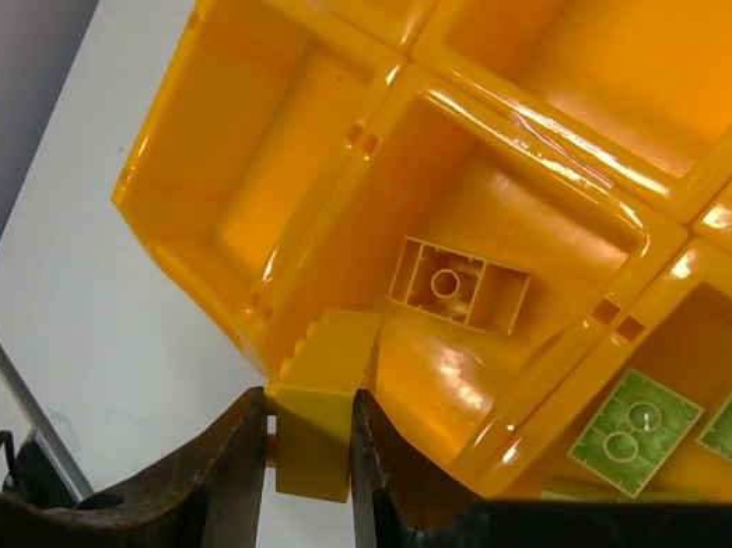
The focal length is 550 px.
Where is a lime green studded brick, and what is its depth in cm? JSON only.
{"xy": [643, 420], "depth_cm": 22.8}
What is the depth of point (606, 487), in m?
0.24
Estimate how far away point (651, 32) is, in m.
0.23
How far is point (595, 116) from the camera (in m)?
0.25
